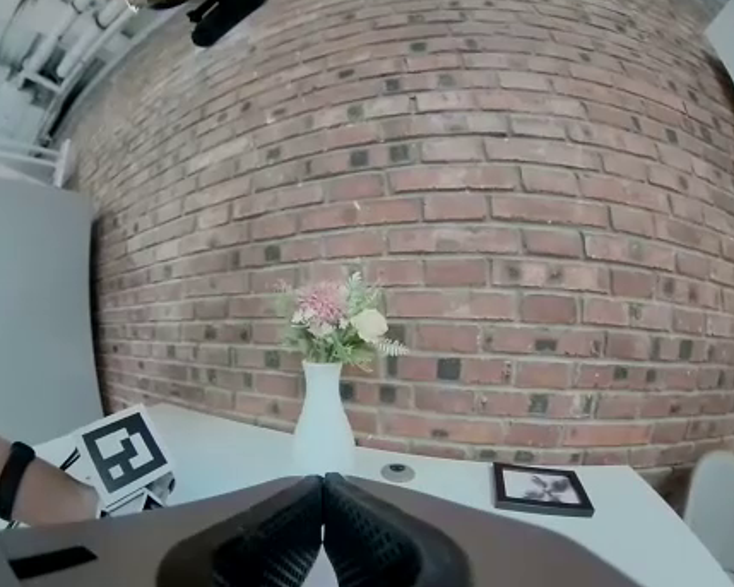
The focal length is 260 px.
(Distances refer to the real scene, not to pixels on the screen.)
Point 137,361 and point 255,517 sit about 99.4 centimetres from each other.
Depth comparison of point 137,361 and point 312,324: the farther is point 137,361.
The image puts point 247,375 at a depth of 56.3 centimetres.
